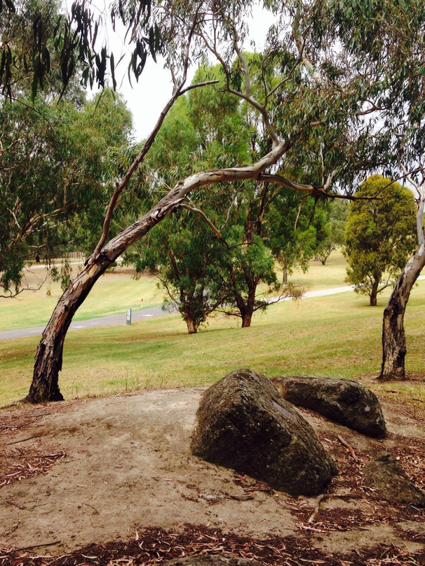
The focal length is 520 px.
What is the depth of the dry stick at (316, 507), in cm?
378.9
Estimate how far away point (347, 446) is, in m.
5.033
